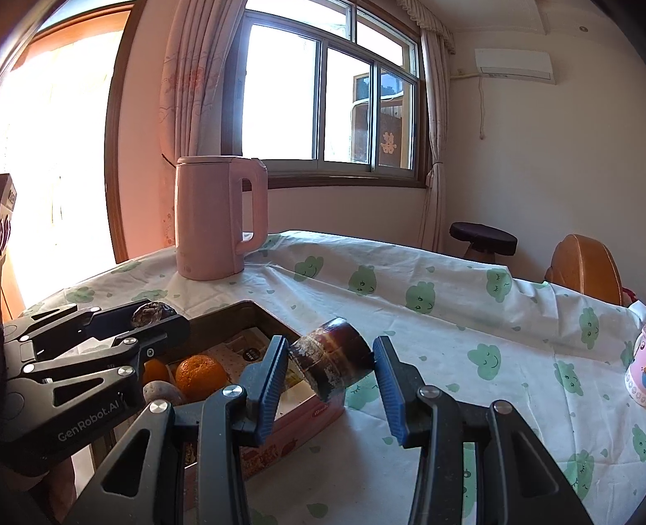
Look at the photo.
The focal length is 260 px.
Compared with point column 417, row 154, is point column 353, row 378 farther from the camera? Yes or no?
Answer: No.
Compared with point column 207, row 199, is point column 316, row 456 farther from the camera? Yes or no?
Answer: No.
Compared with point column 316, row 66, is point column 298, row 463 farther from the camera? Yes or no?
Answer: No.
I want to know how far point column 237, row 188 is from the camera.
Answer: 40.9 cm.
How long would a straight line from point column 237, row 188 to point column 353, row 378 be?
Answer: 38.8 cm.
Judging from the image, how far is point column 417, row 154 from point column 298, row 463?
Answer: 238.6 cm.
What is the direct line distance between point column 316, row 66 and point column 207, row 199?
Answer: 142.6 cm.
